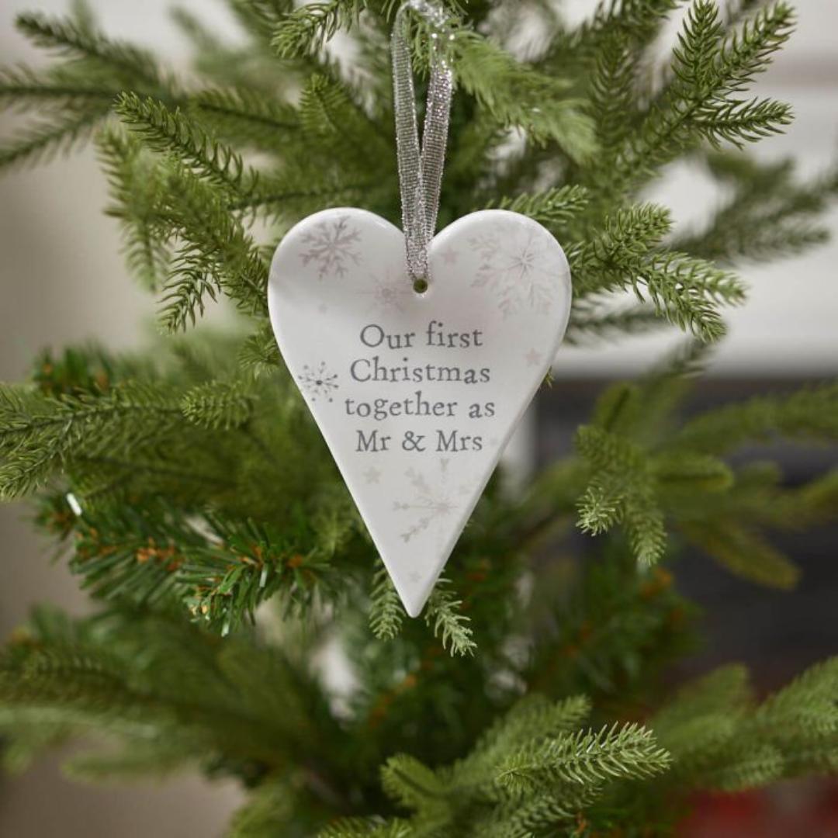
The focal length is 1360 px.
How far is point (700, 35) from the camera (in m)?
0.323
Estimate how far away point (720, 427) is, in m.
0.441
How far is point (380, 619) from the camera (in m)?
0.334
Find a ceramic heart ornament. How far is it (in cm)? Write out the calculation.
Location: (419, 363)
Edge pixels: (412, 614), (446, 229)
Size in the image = √((446 − 412)² + (614 − 229)²) = 386 px
True size ≈ 9.5 cm
Depth = focal length × true size / size in the image = 1360 × 9.5 / 386 = 33.5 cm
